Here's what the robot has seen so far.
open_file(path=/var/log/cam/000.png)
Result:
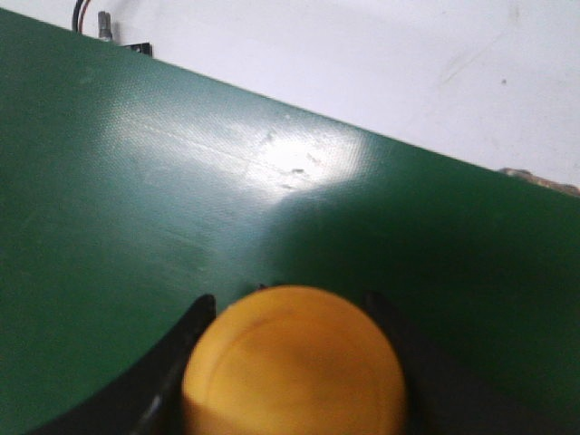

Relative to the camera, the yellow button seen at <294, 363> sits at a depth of seventy-five millimetres.
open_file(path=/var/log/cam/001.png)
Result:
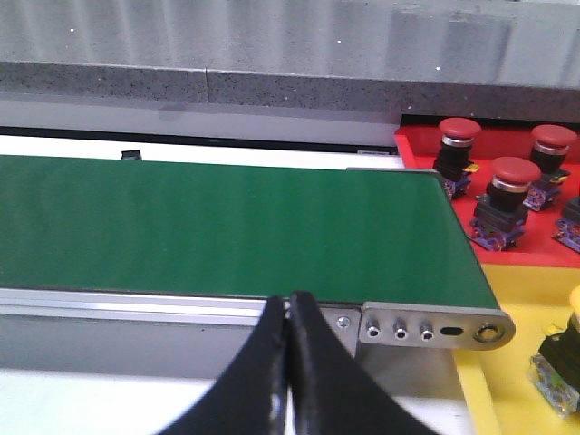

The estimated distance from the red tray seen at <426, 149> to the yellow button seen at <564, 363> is three hundred fifteen millimetres.
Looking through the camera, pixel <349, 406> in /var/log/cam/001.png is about sixty-seven millimetres away.
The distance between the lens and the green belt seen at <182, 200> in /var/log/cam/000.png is one hundred fifty-four millimetres.
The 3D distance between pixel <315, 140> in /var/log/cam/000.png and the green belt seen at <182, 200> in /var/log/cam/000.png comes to fifty millimetres.
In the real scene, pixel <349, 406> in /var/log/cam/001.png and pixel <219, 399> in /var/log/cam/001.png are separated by twenty millimetres, point to point.
